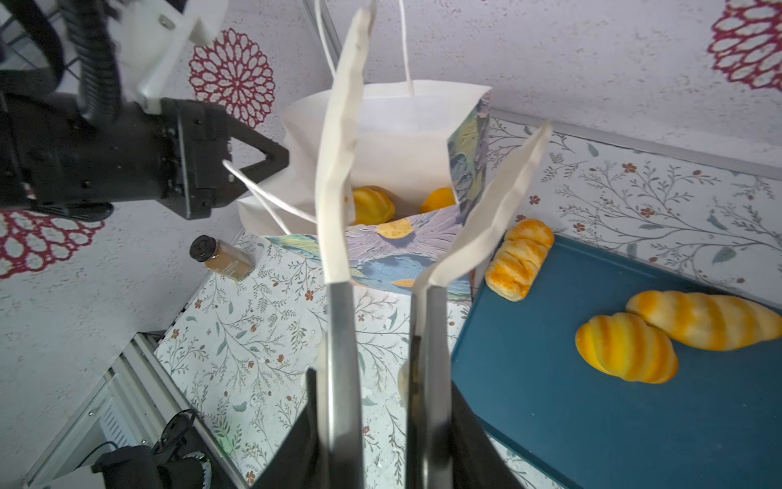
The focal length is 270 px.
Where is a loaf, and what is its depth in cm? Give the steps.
Pixel: (514, 267)
Endpoints: (500, 295), (538, 221)
Apparent span = √((538 - 500)² + (295 - 221)²) = 83 px
True span ≈ 11.2 cm
Depth = focal length · true span / apparent span = 270 · 11.2 / 83 = 36.4 cm
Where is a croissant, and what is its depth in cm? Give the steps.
Pixel: (696, 324)
Endpoints: (701, 348), (706, 294)
Apparent span = √((706 - 701)² + (348 - 294)²) = 54 px
True span ≈ 5.6 cm
Depth = focal length · true span / apparent span = 270 · 5.6 / 54 = 28.0 cm
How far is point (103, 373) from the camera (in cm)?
53.8
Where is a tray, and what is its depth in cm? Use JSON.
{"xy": [690, 432], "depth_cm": 28.9}
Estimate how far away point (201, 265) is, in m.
0.621
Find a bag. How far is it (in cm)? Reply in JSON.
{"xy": [411, 129], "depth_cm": 28.6}
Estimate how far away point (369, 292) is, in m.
0.461
